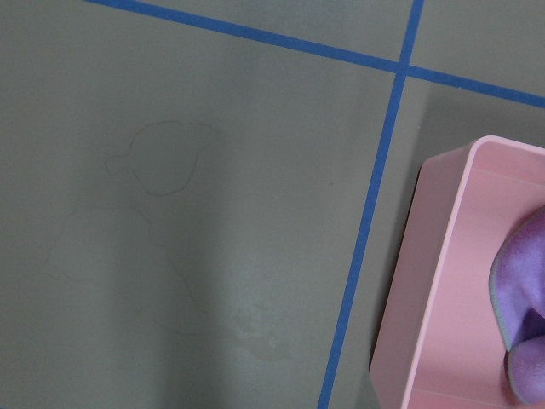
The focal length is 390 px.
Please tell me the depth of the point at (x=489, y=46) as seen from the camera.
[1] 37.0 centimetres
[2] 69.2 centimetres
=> [1] 37.0 centimetres
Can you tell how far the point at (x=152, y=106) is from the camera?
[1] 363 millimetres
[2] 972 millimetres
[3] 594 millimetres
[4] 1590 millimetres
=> [1] 363 millimetres
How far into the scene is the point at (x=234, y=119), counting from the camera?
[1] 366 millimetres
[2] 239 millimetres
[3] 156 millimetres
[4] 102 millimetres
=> [1] 366 millimetres
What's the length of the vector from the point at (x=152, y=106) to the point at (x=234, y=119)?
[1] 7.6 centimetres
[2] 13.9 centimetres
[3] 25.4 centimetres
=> [1] 7.6 centimetres
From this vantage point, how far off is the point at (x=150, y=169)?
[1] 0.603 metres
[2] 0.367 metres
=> [2] 0.367 metres
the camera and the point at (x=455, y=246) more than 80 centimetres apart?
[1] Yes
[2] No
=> [2] No
